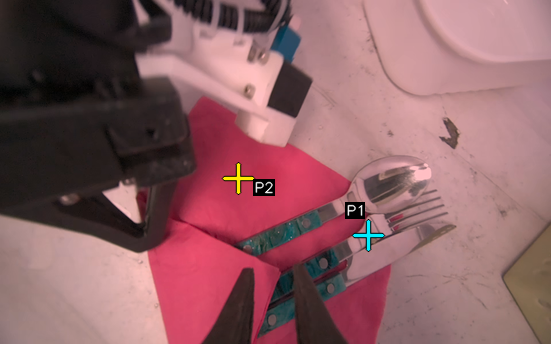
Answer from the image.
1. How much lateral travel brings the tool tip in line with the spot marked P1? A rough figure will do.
Maybe 79 mm right.
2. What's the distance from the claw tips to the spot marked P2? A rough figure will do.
74 mm from the fingertips.
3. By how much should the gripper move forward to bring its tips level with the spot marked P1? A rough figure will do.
Roughly 53 mm.
